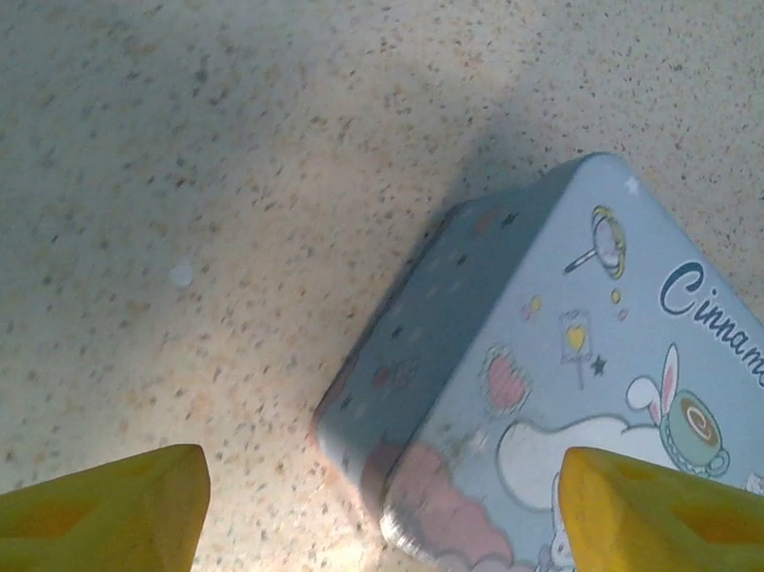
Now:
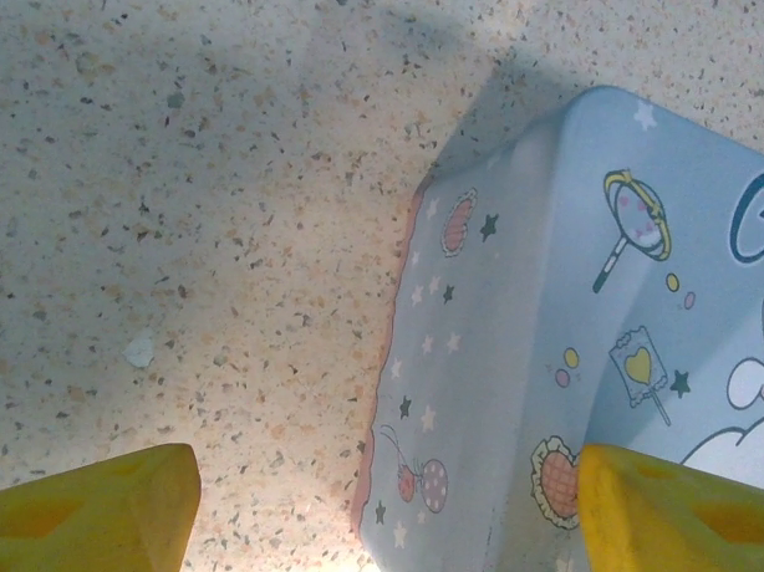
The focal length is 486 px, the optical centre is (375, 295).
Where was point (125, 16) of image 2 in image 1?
[159, 8]
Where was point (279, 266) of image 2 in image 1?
[288, 208]
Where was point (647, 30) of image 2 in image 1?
[582, 15]
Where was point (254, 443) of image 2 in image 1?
[273, 349]
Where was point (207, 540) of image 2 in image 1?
[239, 424]
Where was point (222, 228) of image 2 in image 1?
[242, 177]
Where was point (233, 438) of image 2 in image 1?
[257, 344]
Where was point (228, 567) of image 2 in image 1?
[256, 447]
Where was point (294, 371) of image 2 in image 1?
[302, 292]
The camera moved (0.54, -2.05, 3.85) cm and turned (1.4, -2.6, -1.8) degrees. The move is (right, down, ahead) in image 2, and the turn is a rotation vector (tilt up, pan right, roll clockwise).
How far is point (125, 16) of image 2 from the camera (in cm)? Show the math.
Match in image 1: (159, 8)
Lens distortion: small
With the camera's turn undone = (159, 8) rotated by (-1.4, 2.6, 1.8) degrees = (196, 23)
Disparity in x = 196 - 125 = 71 px
Pixels from centre = 196 - 375 = -179 px
Depth = (focal length · move right - pixels from centre · move ahead) / disparity = (486 · 0.54 - (-179) · 3.85) / 71 = (262.44 - (-689.15)) / 71 = 951.59 / 71 = 13.4 cm
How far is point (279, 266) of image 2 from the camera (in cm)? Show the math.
Match in image 1: (288, 208)
Lens distortion: small
With the camera's turn undone = (288, 208) rotated by (-1.4, 2.6, 1.8) degrees = (313, 218)
Disparity in y = 218 - 266 = -48 px
Pixels from centre = 218 - 295 = -77 px
Depth = (focal length · move down - pixels from centre · move ahead) / disparity = (486 · (-2.05) - (-77) · 3.85) / (-48) = (-996.3 - (-296.45)) / (-48) = -699.85 / (-48) = 14.6 cm
